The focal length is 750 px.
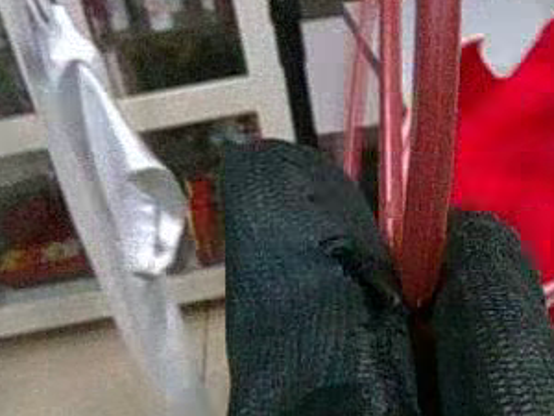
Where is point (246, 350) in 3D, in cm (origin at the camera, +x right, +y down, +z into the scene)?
(-0.2, 1.2, 6.4)

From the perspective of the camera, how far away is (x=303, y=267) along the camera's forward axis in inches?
2.65

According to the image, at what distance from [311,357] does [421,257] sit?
0.021m

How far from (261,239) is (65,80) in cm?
54.5

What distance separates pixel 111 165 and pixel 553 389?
54.7cm

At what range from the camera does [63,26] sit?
592 millimetres

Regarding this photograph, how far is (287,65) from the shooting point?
682 mm

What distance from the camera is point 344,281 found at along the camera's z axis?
0.214 feet

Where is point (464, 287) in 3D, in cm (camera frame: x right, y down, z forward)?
(1.8, 0.8, 7.1)

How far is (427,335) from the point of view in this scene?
0.243 feet

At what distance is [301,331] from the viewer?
6.2cm

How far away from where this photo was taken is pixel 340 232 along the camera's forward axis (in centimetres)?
7.1

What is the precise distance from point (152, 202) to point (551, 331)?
532mm

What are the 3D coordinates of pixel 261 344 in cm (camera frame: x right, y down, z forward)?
(-0.1, 1.1, 6.3)

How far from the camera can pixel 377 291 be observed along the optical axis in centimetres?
6.5

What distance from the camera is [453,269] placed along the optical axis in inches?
2.94
